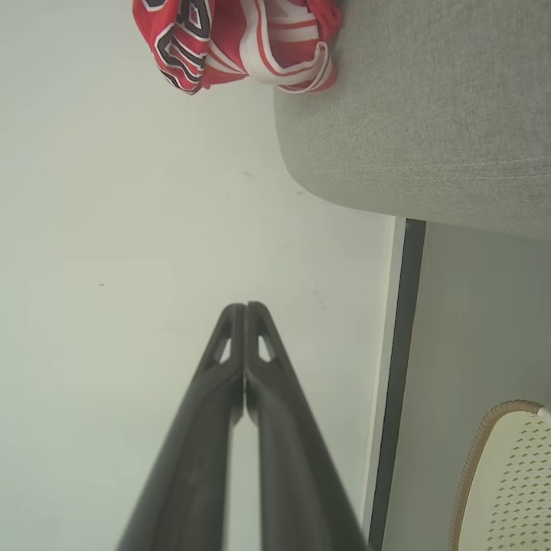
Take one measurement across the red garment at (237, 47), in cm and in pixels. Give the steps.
True size: about 12.5 cm
Endpoints: (151, 47), (327, 47)
Size in pixels = 327 - 151 = 176 px
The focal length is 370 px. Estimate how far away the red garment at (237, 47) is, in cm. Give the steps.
Depth = focal length * true size / size in pixels = 370 * 12.5 / 176 = 26.3 cm
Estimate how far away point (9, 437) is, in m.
0.671
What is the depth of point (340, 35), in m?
0.270
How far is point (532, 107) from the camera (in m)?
0.159
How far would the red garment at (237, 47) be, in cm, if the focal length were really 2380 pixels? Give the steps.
Depth = focal length * true size / size in pixels = 2380 * 12.5 / 176 = 169.0 cm
